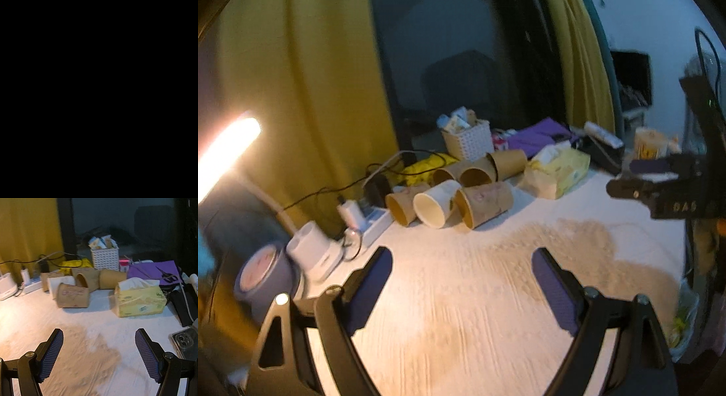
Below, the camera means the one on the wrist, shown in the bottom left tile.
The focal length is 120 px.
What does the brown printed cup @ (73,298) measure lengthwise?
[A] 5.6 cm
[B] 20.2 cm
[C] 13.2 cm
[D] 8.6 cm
D
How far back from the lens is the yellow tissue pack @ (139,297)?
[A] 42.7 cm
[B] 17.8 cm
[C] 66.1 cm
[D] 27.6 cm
D
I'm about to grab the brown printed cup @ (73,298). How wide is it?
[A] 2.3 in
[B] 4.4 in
A
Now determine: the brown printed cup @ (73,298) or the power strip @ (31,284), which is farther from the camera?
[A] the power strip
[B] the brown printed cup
A
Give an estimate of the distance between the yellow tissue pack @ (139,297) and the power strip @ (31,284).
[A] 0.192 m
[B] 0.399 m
B
